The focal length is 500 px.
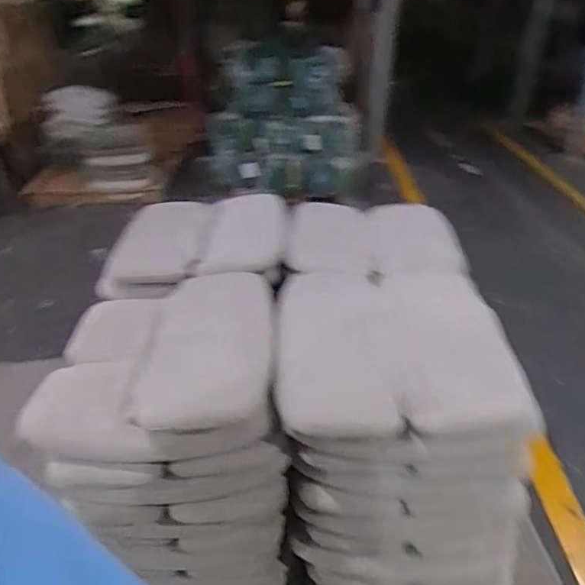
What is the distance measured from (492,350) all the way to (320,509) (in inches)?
16.93

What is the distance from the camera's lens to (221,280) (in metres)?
1.111

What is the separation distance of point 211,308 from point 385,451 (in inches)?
17.80

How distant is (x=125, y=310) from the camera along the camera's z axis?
3.742ft

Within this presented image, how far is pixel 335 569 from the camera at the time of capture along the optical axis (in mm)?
998

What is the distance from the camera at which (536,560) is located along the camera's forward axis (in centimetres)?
129.3

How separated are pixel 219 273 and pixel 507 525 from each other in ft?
2.458

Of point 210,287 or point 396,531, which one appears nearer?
point 396,531

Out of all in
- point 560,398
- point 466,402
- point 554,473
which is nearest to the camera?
point 466,402

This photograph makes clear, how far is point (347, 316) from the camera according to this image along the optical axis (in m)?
0.945

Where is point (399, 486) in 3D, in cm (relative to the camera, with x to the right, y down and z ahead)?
(18.9, 34.3, 88.7)

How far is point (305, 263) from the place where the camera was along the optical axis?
1.333m

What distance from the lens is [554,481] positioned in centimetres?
168.6

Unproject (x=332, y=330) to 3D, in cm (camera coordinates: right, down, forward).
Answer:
(7.3, 6.9, 92.3)

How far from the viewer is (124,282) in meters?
1.178

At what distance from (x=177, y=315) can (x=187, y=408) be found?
0.283m

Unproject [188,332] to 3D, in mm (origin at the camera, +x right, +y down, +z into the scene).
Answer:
(-210, 81, 1009)

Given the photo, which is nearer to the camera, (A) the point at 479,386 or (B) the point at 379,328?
(A) the point at 479,386

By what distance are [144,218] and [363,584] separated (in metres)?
1.047

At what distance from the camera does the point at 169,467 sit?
843 mm

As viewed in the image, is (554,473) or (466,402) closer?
(466,402)

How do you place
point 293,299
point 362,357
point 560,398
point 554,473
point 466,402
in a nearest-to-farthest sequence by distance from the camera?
point 466,402 < point 362,357 < point 293,299 < point 554,473 < point 560,398

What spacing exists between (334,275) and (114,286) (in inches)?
20.43
